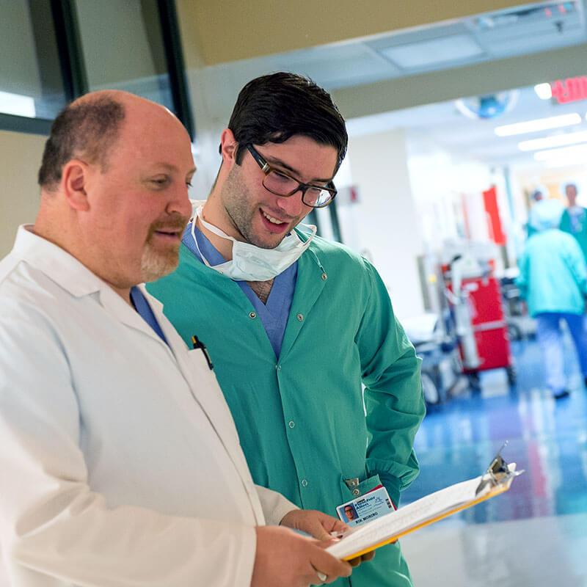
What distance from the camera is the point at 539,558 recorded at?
414 centimetres

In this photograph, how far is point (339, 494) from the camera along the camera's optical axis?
182 centimetres

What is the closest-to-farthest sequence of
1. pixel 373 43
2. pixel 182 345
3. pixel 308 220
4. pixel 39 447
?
1. pixel 39 447
2. pixel 182 345
3. pixel 373 43
4. pixel 308 220

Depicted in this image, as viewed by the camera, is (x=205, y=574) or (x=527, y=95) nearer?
(x=205, y=574)

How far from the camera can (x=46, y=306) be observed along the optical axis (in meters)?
1.17

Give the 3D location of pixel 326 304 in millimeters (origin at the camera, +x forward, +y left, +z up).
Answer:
(1877, -71, -23)

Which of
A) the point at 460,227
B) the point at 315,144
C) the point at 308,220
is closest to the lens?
the point at 315,144

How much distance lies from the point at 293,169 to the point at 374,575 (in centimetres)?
86

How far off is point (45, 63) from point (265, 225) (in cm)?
185

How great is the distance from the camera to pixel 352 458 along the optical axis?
6.14 feet

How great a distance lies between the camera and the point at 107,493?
1.19 meters

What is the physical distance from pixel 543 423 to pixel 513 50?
286cm

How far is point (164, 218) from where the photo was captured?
4.22 feet

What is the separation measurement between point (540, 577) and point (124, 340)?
3.20 metres

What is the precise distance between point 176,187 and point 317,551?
0.55 m

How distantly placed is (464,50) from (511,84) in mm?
795

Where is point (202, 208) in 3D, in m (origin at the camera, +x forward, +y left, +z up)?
(1.96, 0.20, 0.19)

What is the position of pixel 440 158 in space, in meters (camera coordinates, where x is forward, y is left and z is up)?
(13.47, -2.25, 2.06)

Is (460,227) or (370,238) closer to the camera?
(370,238)

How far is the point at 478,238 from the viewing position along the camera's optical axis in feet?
46.7

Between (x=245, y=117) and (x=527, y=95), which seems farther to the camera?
(x=527, y=95)

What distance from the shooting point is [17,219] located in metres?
2.91

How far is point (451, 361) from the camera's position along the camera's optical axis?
9.59 metres
